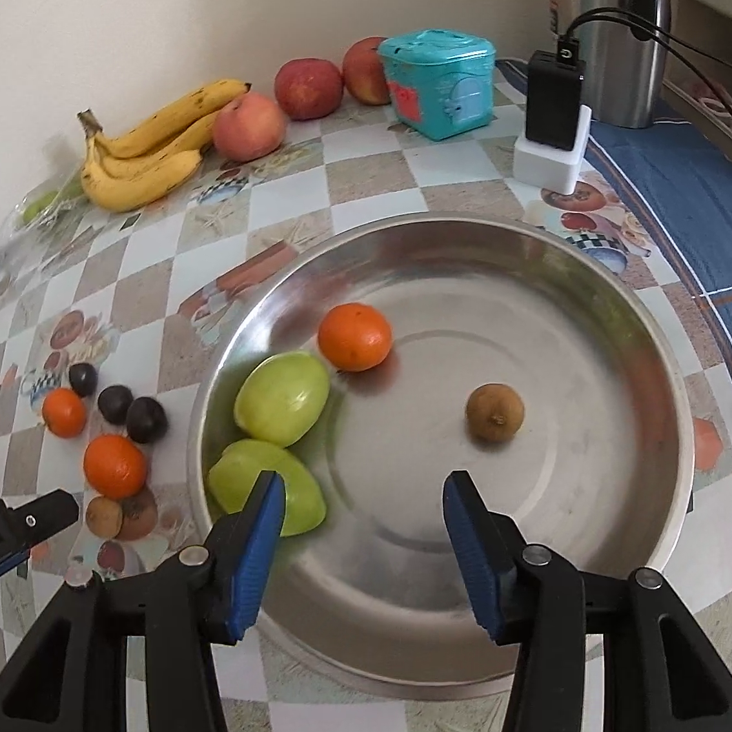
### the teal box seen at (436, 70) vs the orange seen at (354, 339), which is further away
The teal box.

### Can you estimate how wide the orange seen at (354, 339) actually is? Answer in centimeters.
3.7cm.

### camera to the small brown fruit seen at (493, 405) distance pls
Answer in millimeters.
165mm.

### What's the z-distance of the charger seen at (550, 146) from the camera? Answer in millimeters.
227mm.

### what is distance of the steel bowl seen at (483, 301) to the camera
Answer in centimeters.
21.3cm.

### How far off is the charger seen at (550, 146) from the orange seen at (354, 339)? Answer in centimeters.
20.9cm.

